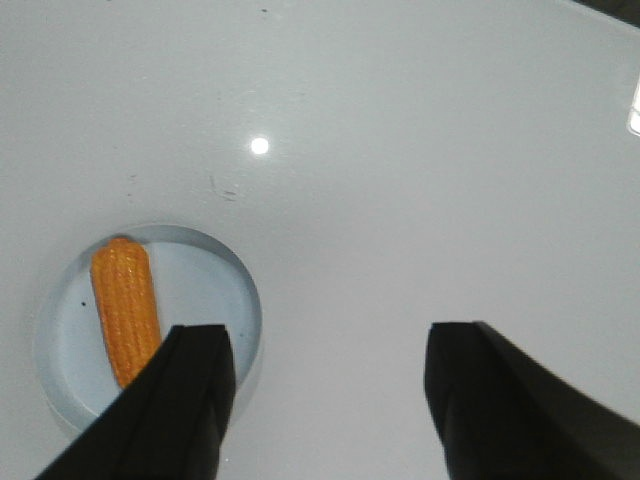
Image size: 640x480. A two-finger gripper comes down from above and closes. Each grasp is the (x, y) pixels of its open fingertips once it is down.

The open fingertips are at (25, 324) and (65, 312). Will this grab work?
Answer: Yes

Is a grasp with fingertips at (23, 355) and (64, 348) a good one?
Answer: Yes

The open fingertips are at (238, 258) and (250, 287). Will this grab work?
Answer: No

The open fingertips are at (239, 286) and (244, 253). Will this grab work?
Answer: No

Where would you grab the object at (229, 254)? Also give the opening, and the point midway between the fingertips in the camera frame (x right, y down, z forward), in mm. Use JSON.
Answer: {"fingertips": [[227, 279], [255, 260]], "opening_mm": 30, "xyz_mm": [-68, 38, 446]}

